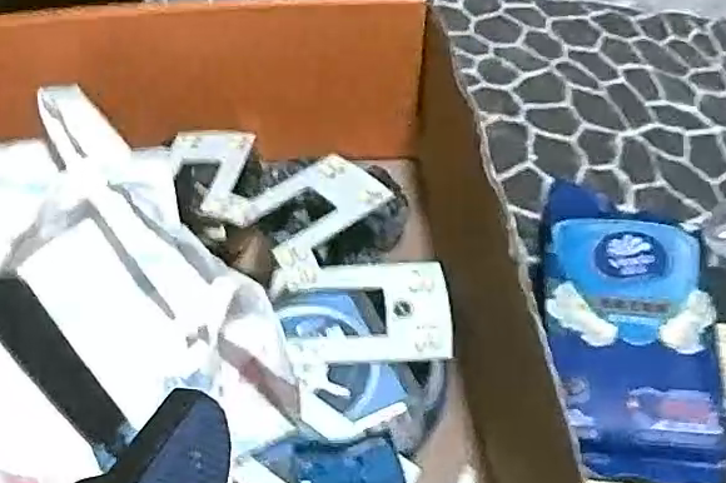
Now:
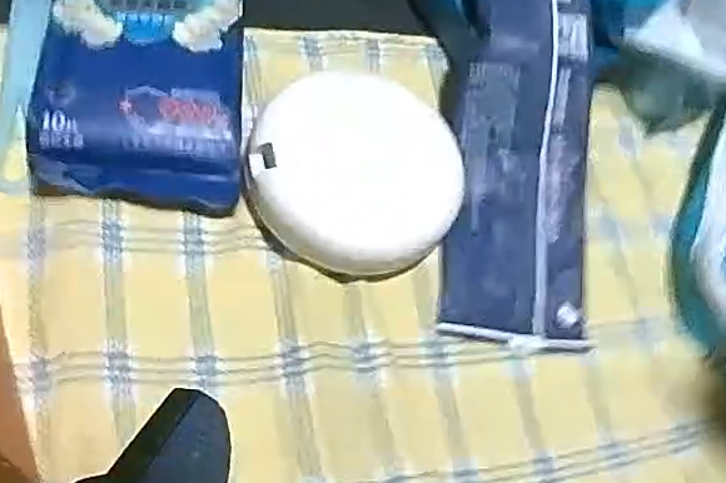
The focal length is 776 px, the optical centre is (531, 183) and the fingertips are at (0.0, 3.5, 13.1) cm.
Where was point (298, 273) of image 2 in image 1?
out of view
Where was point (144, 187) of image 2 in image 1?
[648, 473]
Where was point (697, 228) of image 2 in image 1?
out of view
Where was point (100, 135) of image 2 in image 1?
[613, 429]
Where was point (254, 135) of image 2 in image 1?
out of view
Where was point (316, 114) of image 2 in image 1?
out of view
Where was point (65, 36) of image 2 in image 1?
[565, 334]
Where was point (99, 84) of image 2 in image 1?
[605, 382]
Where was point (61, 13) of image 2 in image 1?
[556, 310]
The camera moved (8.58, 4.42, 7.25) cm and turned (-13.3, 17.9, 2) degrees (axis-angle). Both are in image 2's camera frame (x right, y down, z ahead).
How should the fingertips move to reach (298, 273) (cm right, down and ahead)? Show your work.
In image 1: out of view, so can't triangulate
Depth: about 25.8 cm
Right of the camera: about -8.0 cm
Down from the camera: about 3.1 cm
Offset = (right, down, depth) - fingertips = (-8.0, 3.1, 25.8) - (0.0, 3.5, 13.1) = (-8.0, -0.4, 12.7) cm
Would the fingertips close on that exact spot? no
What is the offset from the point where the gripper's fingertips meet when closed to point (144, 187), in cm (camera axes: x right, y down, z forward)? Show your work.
In image 1: (648, 473)
Lens distortion: too large to triangulate
Depth: about 24.1 cm
Right of the camera: about -13.2 cm
Down from the camera: about 0.1 cm
Offset = (right, down, depth) - fingertips = (-13.2, 0.1, 24.1) - (0.0, 3.5, 13.1) = (-13.2, -3.4, 11.0) cm
Would the fingertips close on that exact spot? no
